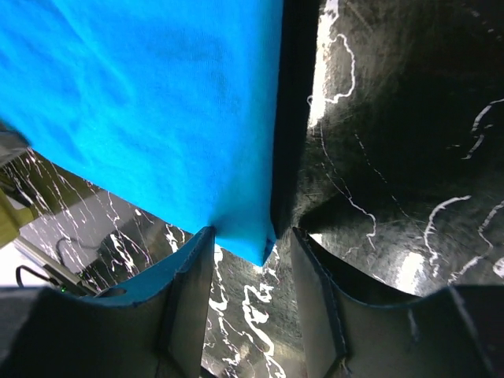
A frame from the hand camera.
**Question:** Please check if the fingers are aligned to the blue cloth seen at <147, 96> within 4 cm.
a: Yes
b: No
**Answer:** b

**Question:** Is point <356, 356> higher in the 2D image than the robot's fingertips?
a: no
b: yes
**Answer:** a

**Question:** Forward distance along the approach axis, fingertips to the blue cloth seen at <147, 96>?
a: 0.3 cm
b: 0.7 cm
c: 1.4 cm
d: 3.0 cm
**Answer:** d

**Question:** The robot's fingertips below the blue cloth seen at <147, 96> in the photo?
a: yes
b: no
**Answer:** a

